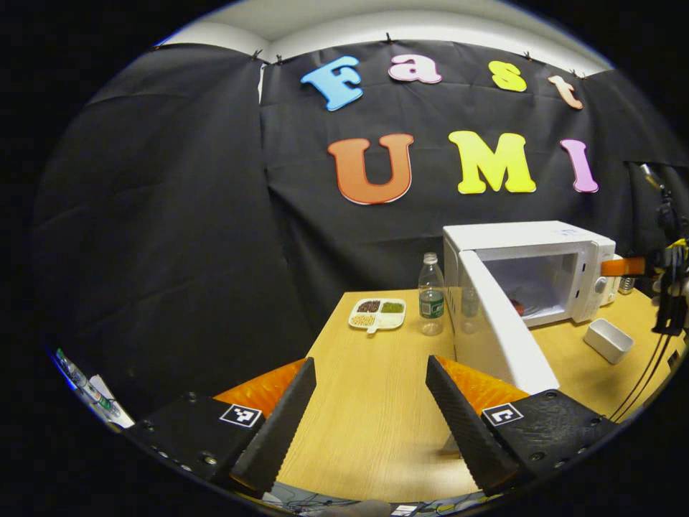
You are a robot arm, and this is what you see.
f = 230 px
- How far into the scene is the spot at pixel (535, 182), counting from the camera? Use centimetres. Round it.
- 60 cm
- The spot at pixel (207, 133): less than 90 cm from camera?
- yes
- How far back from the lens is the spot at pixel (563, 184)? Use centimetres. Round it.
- 55 cm
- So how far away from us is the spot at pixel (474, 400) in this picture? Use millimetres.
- 75 mm
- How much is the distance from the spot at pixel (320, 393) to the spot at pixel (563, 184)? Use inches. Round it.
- 44 in
